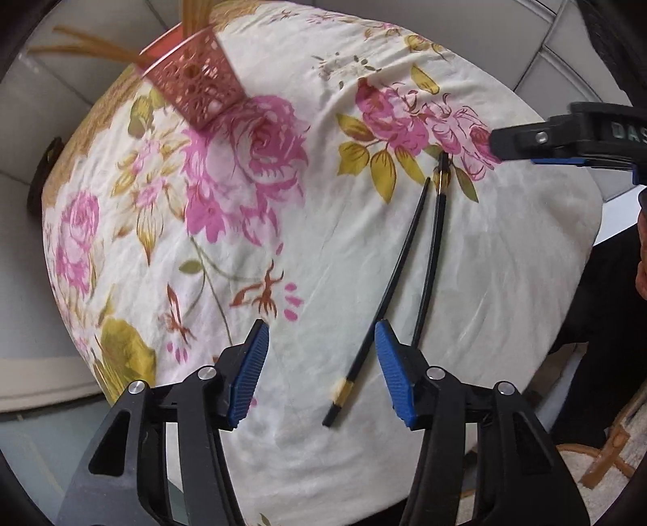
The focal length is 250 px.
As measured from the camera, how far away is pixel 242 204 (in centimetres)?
20.2

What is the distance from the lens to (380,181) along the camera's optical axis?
19.6 cm

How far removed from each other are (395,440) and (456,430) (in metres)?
0.153

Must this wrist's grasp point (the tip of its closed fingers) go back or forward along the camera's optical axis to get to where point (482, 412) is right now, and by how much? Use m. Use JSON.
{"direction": "back", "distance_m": 0.073}

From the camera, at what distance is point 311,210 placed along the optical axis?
19.6 centimetres

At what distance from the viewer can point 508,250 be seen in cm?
17.8

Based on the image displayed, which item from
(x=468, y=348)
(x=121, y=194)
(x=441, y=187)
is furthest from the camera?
(x=121, y=194)

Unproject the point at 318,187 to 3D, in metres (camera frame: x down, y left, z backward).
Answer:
(-0.064, 0.005, -0.199)

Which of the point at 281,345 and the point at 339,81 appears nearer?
the point at 281,345

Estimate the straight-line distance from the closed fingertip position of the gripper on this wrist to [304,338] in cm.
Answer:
5.6

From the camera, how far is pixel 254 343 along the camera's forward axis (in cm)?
9.8

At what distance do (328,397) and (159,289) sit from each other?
6.91 inches

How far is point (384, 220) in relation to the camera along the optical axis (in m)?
0.190

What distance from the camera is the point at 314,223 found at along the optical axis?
194 millimetres

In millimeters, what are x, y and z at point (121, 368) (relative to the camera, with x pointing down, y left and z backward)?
(109, 214, -181)

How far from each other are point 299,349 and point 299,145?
173 millimetres

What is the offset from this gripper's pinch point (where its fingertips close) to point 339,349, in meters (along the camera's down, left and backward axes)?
(0.028, -0.011, -0.048)

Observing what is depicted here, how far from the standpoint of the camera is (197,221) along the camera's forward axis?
203 millimetres

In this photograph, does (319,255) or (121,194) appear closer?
(319,255)

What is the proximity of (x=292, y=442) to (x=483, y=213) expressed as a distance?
25.4 cm

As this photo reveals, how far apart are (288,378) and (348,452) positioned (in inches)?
3.27

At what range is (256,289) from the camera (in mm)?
189

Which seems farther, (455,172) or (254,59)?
(254,59)

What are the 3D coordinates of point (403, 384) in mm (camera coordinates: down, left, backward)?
(40, -27, -74)

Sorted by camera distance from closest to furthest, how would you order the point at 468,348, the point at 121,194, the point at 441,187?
1. the point at 468,348
2. the point at 441,187
3. the point at 121,194

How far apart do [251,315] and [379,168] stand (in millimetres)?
160

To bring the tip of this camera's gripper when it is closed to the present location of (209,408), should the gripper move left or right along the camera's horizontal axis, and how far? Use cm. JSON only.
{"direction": "left", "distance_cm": 3.4}
